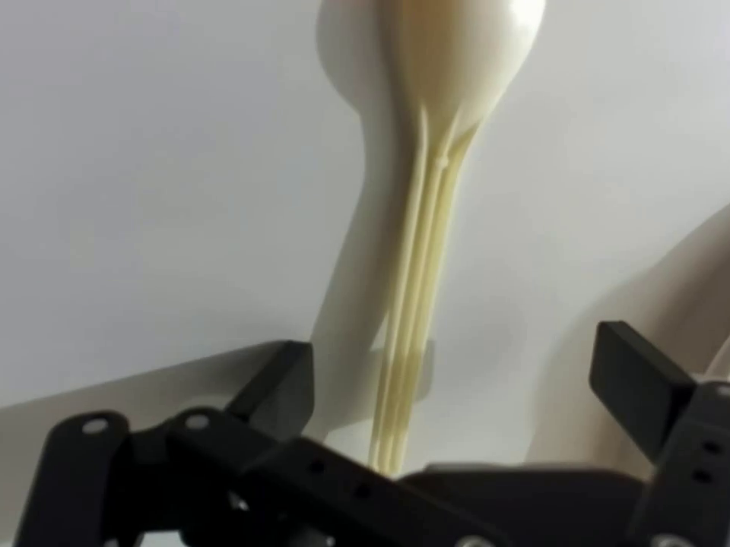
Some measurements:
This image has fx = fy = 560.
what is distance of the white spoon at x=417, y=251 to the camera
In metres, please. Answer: 0.147 metres
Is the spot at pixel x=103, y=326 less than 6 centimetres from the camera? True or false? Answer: False
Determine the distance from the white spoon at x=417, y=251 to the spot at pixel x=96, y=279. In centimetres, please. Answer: 7.9 centimetres
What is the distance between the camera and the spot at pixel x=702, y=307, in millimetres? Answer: 200 millimetres
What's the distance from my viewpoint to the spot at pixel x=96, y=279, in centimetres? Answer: 12.5 centimetres
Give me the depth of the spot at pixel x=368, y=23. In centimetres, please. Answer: 12.6 centimetres
